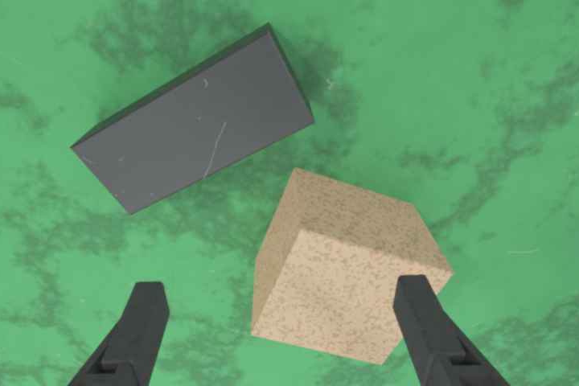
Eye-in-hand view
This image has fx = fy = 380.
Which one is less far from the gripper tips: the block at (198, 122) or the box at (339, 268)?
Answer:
the box
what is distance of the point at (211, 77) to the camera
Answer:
159mm
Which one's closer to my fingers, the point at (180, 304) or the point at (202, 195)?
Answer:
the point at (202, 195)
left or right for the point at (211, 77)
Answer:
left
